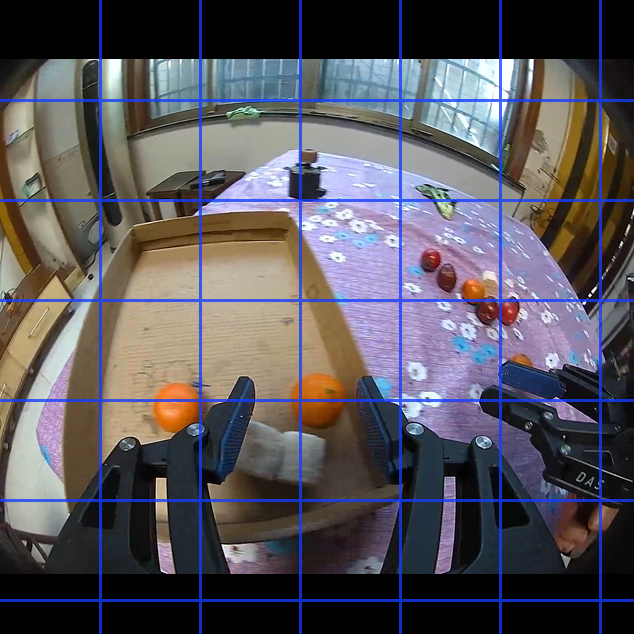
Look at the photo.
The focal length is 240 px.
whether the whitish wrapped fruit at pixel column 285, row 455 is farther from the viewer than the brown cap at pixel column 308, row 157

no

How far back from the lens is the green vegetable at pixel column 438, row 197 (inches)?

I'd say 18.0 in.

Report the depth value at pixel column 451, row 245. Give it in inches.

Approximately 12.5 in.

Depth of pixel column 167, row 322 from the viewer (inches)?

It's roughly 7.6 in from the lens.

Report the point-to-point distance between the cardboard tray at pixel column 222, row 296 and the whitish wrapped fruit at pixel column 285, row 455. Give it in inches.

Somewhere around 6.2 in.

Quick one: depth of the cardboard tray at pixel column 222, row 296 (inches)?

It's 8.8 in away.

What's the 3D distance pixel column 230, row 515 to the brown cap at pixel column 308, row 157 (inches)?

Roughly 18.4 in in a straight line.

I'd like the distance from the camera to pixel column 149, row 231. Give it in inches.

Pixel column 149, row 231 sits about 9.4 in away.

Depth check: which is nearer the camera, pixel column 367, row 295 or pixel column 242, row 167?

Pixel column 367, row 295 is in front.

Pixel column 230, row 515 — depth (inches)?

Depth: 4.3 in.

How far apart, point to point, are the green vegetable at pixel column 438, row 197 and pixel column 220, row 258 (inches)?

They're about 19.7 in apart.

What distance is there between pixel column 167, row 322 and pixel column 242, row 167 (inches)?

Looks like 58.8 in.

